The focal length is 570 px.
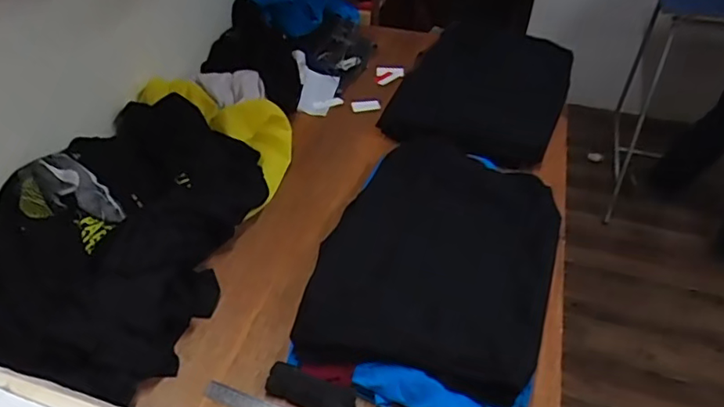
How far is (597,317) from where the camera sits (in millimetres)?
1921

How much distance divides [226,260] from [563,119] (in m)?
0.868

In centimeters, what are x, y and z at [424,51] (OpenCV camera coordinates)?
(16.8, -41.3, 156.2)

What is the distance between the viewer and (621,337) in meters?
1.874

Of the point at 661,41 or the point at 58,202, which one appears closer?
the point at 58,202

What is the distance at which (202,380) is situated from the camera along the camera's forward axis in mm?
815

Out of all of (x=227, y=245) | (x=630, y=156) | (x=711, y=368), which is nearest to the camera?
(x=227, y=245)

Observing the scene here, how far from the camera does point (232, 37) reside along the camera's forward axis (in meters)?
1.442

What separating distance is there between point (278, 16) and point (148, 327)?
92.4 cm

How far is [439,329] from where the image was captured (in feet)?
2.699

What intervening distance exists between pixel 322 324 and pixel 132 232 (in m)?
0.325

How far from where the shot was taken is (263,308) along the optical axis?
92.0 cm

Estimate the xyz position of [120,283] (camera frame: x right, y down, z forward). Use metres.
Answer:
(-0.351, 0.117, 0.806)

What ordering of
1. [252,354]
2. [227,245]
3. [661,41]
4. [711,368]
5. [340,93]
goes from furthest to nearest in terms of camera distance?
[661,41] > [711,368] > [340,93] > [227,245] > [252,354]

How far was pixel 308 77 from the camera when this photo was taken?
1.397 m

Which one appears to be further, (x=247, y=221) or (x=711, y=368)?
(x=711, y=368)

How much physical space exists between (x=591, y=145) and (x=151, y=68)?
211.5 cm

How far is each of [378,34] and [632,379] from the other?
4.218 ft

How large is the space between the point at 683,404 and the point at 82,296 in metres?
1.712

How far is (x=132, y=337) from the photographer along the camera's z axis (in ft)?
2.566

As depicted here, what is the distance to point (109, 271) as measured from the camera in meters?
0.801

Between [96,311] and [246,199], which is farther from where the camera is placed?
[246,199]

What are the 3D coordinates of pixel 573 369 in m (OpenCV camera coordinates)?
(0.645, 0.510, 1.753)
